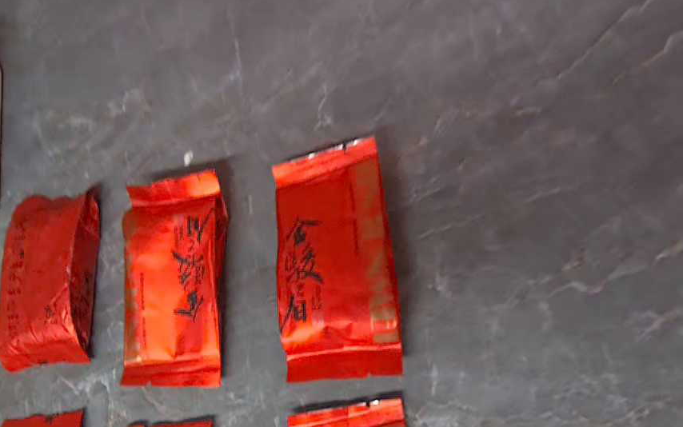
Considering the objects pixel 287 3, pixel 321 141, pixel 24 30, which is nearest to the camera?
pixel 321 141

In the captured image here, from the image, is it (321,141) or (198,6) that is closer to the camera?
(321,141)

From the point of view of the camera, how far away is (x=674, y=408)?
220mm

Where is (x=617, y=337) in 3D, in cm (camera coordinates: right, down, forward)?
(11.5, 5.0, 23.3)

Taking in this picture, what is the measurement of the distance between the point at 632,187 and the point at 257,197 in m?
0.176

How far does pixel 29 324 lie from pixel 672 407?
12.03 inches

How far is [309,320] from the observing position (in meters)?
0.244

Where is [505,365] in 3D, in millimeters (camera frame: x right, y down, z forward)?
(71, 63, 238)

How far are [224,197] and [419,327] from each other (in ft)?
0.404

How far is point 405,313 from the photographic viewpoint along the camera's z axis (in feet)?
0.835

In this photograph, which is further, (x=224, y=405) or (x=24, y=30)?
(x=24, y=30)

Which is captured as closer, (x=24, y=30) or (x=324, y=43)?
(x=324, y=43)

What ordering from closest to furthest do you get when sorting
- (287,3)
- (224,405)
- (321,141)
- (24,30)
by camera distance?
1. (224,405)
2. (321,141)
3. (287,3)
4. (24,30)

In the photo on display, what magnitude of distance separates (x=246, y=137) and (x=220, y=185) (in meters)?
0.029

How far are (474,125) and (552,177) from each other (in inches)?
1.69

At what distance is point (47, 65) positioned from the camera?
347 mm

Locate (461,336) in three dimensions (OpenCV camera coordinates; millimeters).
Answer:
(53, 53, 246)

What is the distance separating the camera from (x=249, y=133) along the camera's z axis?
0.988ft

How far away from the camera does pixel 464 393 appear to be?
238 mm

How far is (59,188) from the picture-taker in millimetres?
318

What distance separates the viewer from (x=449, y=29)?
0.294m

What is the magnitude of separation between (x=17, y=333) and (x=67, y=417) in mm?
51

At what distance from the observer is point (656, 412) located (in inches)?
8.70
